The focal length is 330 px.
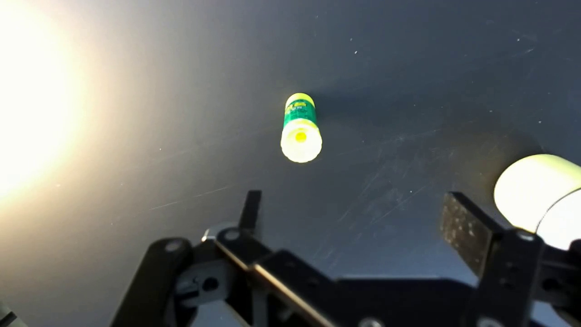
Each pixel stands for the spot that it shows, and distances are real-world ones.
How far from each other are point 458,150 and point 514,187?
68mm

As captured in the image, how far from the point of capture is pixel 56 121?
367mm

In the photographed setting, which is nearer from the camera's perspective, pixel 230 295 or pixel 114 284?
pixel 230 295

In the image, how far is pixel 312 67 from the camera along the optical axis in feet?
1.116

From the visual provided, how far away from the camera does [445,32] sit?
1.066ft

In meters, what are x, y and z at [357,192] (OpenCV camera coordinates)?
(0.079, 0.032, 0.399)

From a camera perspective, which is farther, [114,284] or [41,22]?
[114,284]

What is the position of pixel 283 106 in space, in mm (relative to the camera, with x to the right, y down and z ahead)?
(-10, -63, 357)

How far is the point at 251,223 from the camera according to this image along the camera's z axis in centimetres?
12.8

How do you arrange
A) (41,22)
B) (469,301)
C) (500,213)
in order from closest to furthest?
1. (469,301)
2. (41,22)
3. (500,213)

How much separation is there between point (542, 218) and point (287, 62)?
0.928 feet

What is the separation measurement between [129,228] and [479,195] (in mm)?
434

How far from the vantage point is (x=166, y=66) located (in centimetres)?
34.2

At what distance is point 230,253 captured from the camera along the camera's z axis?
0.106 meters

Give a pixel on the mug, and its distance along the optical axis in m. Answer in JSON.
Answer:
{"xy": [535, 190], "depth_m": 0.328}

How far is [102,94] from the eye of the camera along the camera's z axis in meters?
0.355

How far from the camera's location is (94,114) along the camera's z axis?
36.4 centimetres

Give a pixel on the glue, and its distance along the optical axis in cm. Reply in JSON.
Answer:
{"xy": [299, 129], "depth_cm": 25.3}

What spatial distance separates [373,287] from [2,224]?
515 millimetres
